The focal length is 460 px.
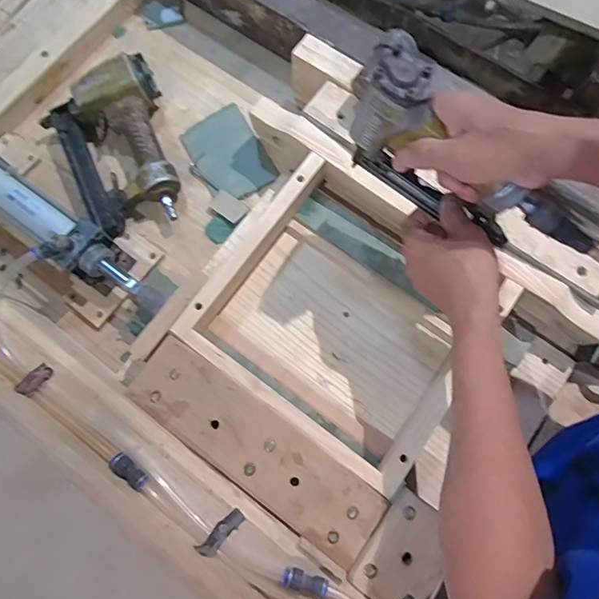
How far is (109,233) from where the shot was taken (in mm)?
573

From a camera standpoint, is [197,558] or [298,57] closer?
[197,558]

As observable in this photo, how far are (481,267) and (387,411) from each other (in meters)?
0.212

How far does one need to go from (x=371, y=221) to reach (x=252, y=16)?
1.078ft

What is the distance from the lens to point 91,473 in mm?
407

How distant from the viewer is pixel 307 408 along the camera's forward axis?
1.707 ft

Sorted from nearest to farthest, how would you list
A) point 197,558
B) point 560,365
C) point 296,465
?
point 197,558
point 296,465
point 560,365

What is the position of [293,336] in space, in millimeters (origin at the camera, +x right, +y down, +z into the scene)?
(-8, 44, 551)

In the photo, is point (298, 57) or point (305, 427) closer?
point (305, 427)

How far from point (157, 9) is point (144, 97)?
0.192 metres

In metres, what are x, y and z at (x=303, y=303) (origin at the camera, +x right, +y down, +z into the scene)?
(0.005, 0.005, 0.561)

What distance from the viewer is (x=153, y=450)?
450 mm

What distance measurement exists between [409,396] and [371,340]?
0.254 feet

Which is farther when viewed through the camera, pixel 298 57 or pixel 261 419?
pixel 298 57

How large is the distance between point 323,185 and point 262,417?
0.319 meters

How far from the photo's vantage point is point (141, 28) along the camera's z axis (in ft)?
2.252

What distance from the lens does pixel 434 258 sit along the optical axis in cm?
42.0

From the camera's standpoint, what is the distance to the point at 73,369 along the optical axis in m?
0.470

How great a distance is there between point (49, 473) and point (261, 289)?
0.292m

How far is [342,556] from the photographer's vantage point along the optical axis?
44.2 cm

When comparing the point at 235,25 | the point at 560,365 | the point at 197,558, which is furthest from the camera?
the point at 235,25

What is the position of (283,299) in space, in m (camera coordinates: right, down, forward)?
(-0.020, 0.000, 0.562)

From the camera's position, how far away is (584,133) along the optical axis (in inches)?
13.27
